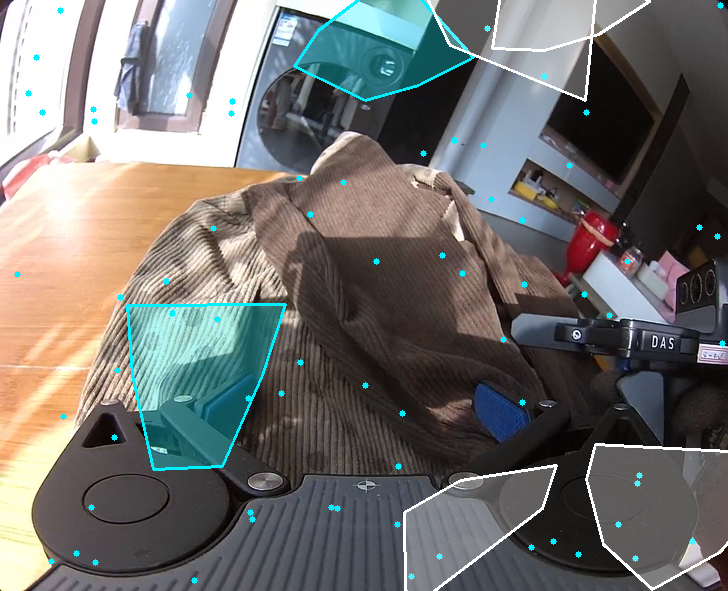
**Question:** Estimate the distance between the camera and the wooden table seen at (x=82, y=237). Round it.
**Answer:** 18 centimeters

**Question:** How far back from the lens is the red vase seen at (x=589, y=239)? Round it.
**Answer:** 160 centimeters

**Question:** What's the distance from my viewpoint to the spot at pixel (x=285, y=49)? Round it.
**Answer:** 105 centimeters

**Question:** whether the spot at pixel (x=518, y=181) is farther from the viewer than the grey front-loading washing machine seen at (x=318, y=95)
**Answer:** yes

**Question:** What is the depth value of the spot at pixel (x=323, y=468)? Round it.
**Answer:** 13 centimeters

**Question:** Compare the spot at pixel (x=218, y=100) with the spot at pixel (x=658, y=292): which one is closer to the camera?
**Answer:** the spot at pixel (x=218, y=100)

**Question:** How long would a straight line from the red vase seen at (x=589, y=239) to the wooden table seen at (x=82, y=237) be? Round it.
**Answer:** 207 centimeters

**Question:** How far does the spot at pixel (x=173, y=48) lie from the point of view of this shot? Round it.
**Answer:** 95 centimeters

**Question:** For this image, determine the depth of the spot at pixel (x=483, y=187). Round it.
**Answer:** 231 centimeters

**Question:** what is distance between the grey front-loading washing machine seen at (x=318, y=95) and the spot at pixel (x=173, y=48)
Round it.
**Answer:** 69 centimeters

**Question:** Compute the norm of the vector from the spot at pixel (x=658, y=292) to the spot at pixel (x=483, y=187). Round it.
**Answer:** 144 centimeters

